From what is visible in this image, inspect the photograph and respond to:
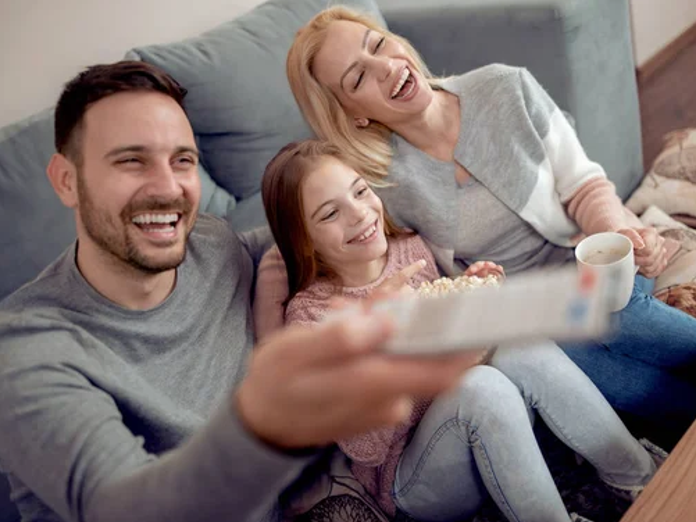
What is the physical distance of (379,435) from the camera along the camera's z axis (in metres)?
1.08

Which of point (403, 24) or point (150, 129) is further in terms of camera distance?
point (403, 24)

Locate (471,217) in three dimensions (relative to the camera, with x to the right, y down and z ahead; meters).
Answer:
(0.25, -0.09, 1.37)

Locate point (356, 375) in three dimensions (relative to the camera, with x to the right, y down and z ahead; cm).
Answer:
(1, 8, 49)

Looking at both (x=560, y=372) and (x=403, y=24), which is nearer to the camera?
(x=560, y=372)

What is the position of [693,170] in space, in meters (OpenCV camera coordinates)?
(0.91, -0.24, 1.79)

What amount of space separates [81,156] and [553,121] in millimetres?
906

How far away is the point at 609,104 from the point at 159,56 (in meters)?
1.22

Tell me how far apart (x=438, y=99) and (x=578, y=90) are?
0.61 meters

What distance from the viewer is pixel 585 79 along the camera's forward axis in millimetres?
1828

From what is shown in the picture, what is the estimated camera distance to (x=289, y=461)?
1.82 feet

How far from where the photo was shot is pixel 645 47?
3323 millimetres

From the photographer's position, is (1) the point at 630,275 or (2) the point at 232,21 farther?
(2) the point at 232,21

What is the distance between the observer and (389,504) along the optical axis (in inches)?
44.2

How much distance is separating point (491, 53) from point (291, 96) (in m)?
0.62

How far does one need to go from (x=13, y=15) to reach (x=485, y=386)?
127 cm

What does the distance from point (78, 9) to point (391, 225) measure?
931 mm

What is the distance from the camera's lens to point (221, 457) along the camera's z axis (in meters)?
0.57

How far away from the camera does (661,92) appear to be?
10.3 feet

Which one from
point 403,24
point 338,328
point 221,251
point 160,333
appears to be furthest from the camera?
point 403,24

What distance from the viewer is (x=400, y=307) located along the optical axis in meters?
0.54

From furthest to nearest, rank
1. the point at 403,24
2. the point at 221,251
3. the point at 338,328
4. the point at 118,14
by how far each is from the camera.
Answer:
the point at 403,24 → the point at 118,14 → the point at 221,251 → the point at 338,328

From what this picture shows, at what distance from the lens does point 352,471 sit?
1143 millimetres
